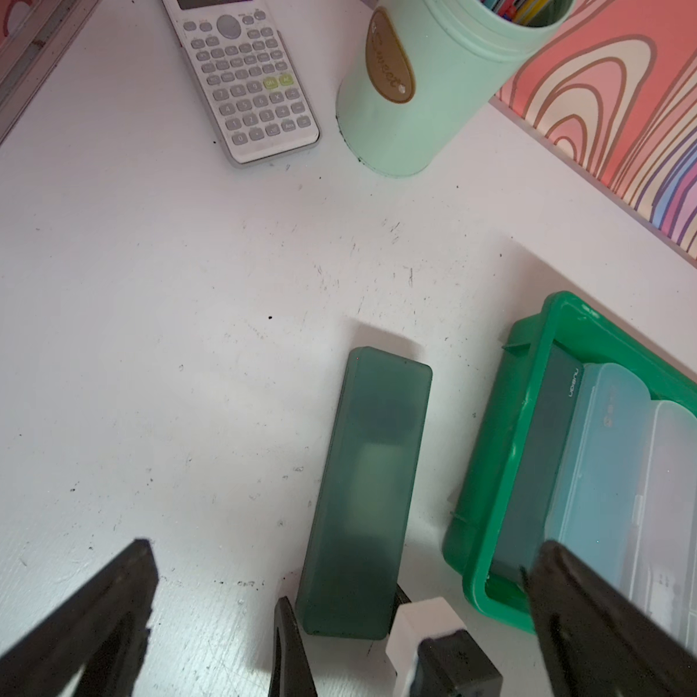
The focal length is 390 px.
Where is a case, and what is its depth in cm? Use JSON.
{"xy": [368, 483], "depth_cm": 29.8}
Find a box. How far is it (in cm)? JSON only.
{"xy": [506, 459], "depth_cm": 29.9}
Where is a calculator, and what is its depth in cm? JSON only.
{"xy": [247, 77], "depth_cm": 31.1}
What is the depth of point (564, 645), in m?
0.08
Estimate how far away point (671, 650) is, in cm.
6.1
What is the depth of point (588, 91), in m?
0.40
